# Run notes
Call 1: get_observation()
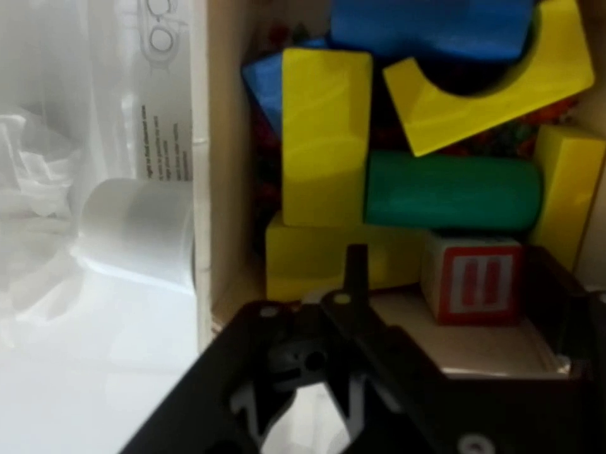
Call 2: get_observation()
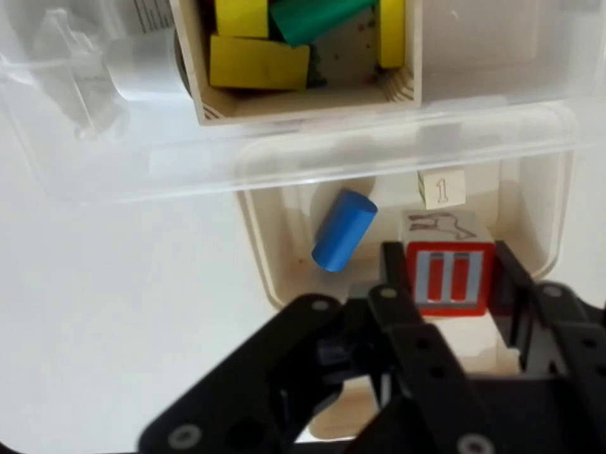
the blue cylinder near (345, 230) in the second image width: 38 millimeters
